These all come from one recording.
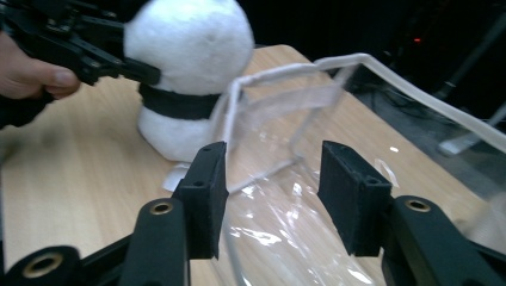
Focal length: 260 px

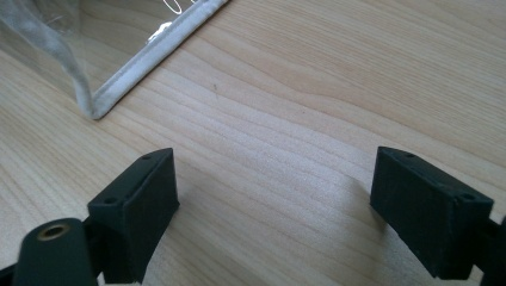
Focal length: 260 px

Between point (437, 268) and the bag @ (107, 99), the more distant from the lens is the bag @ (107, 99).
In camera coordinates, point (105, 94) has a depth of 126 millimetres.
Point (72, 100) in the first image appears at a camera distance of 421 millimetres.
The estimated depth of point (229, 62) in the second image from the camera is 140 millimetres.
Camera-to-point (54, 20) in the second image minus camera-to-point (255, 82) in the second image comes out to 22 millimetres.
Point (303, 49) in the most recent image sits 145 millimetres from the camera.
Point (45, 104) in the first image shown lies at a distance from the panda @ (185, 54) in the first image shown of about 180 millimetres.
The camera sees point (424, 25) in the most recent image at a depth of 156 millimetres.
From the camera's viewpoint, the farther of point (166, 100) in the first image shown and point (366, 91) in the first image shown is point (366, 91) in the first image shown.
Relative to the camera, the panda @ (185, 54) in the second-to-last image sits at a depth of 272 millimetres.
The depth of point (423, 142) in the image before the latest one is 1526 millimetres.
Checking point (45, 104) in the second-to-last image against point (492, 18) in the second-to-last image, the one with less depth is point (45, 104) in the second-to-last image.
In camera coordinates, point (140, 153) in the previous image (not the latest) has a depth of 373 millimetres.
